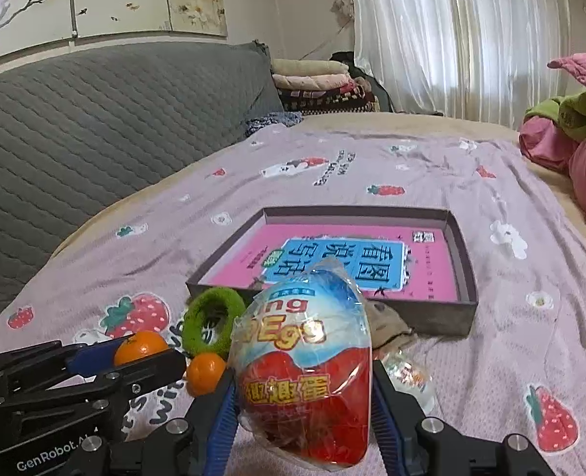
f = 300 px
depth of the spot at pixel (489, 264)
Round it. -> 32 cm
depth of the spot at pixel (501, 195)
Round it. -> 50 cm
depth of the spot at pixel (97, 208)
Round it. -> 73 cm
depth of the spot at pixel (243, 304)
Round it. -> 28 cm
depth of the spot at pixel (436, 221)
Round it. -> 41 cm
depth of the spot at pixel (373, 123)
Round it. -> 133 cm
